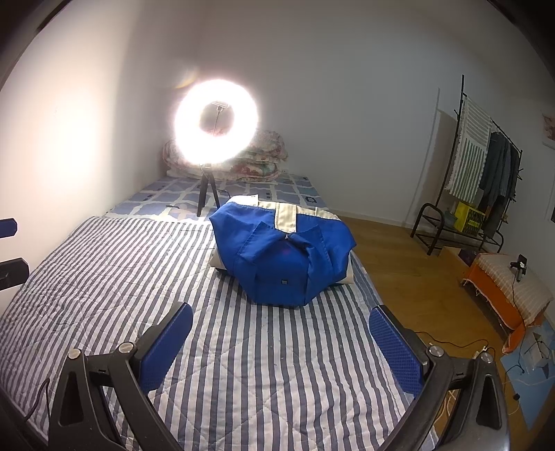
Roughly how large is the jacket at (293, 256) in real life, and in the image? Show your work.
Real span ≈ 29.0 cm
Edges: (215, 241), (350, 267)
Span in pixels = √((350 − 215)² + (267 − 241)²) = 137 px
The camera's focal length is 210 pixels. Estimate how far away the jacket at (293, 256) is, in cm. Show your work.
Depth = focal length × real span / span in pixels = 210 × 29.0 / 137 = 44.5 cm
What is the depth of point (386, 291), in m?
1.026
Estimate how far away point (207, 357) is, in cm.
29.9
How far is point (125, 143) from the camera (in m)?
0.722
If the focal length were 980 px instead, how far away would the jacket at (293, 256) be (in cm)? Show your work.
Depth = focal length × real span / span in pixels = 980 × 29.0 / 137 = 207.4 cm
